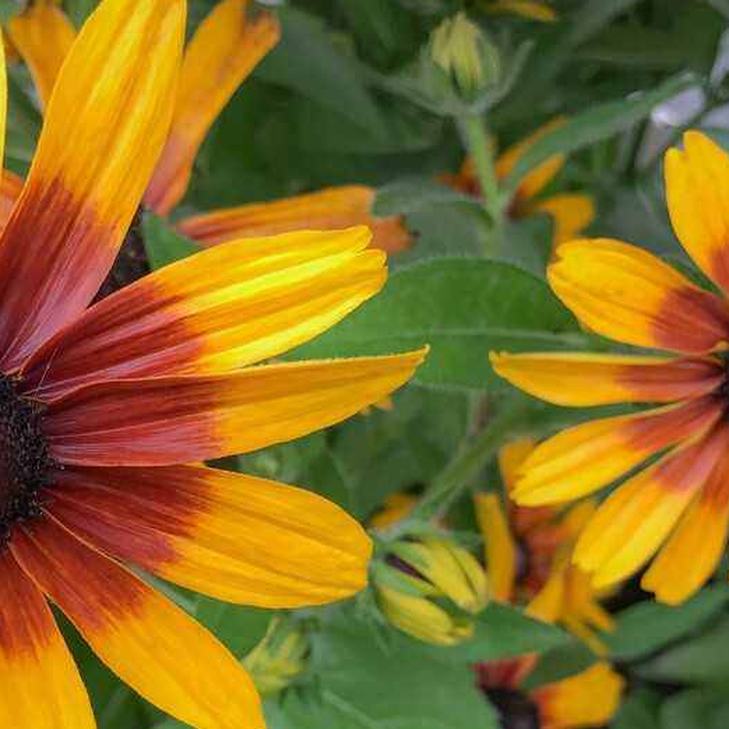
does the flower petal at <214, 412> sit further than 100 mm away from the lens yep
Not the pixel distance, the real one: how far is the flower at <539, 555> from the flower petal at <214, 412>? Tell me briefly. About 145 mm.
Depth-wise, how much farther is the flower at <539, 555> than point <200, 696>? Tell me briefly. Just about 124 mm.
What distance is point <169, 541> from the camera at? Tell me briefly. I'd say 159 mm.
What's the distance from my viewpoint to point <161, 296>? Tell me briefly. It's about 154 mm away.
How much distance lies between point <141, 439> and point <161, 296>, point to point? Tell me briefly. Around 15 mm.
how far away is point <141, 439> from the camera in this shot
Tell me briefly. About 157 mm.
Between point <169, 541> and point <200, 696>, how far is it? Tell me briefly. approx 16 mm
